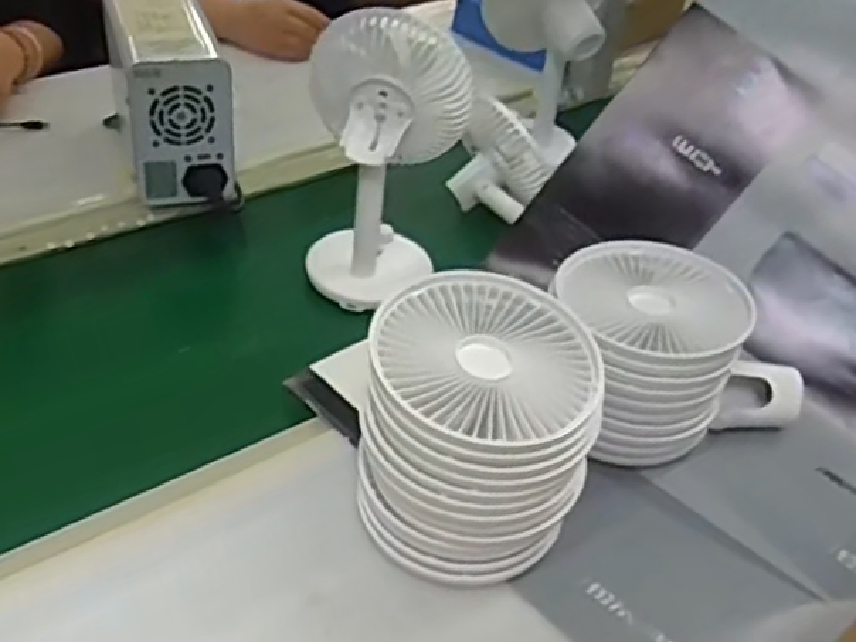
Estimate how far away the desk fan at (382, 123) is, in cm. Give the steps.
Opposite edges: (378, 7), (373, 310)
Real size ≈ 24.7 cm
Apparent size = sqrt((378 - 373)^2 + (310 - 7)^2) = 303 px
Focal length ≈ 900 px
Distance from the camera = focal length * real size / apparent size = 900 * 24.7 / 303 = 73.4 cm
